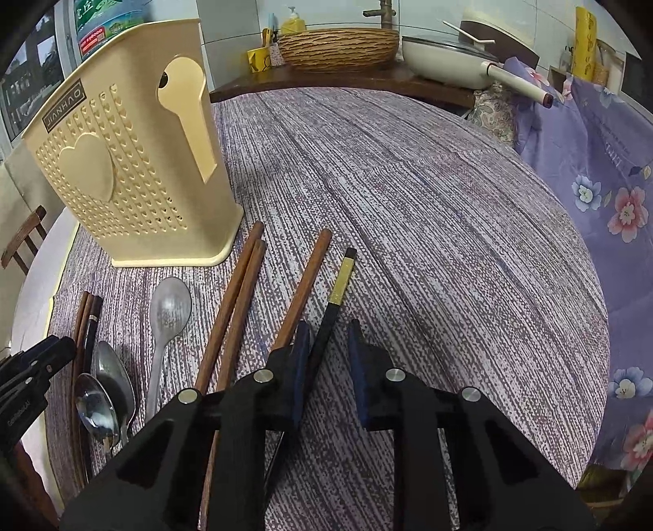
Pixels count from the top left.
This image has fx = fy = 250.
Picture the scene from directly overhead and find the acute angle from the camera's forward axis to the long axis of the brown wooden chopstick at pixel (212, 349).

Approximately 13°

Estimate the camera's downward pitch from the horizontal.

Approximately 53°

